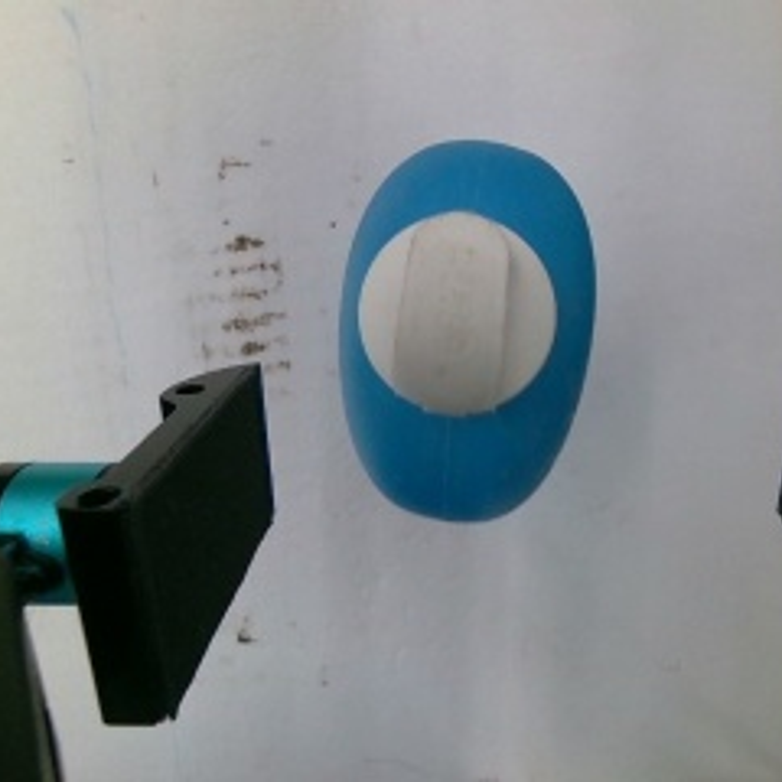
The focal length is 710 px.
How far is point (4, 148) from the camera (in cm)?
30.8
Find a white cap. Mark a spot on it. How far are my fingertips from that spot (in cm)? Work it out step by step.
Where the fingertips would meet: at (526, 437), depth ~ 11.4 cm
White cap: at (457, 301), depth ~ 11.0 cm
Forward = object depth - fingertip depth = 11.0 - 11.4 = -0.4 cm
Right of the fingertips ~ -1.1 cm
Down from the fingertips ~ -2.1 cm
Total distance = sqrt(forward**2 + right**2 + down**2) = sqrt((-0.4)**2 + (-1.1)**2 + (-2.1)**2) = 2.4 cm
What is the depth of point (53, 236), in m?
0.312
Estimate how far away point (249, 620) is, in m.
0.329
